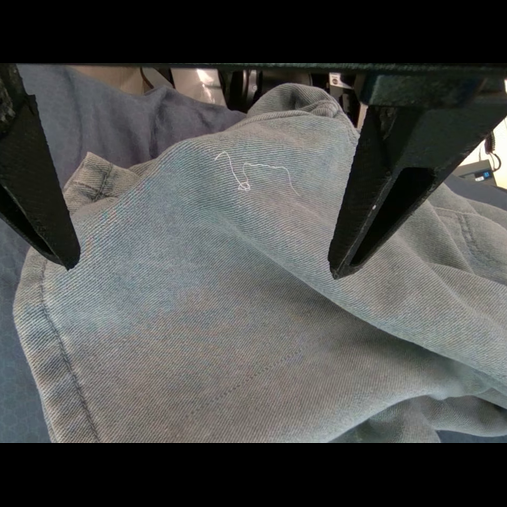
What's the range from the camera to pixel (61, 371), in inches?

6.1

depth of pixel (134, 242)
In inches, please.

6.9

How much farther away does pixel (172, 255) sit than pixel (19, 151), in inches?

4.3

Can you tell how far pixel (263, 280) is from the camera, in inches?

8.6

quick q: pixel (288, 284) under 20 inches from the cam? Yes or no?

yes

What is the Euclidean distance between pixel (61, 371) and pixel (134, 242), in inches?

2.8

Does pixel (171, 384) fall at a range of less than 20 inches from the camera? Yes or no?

yes

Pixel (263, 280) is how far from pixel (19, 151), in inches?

6.2

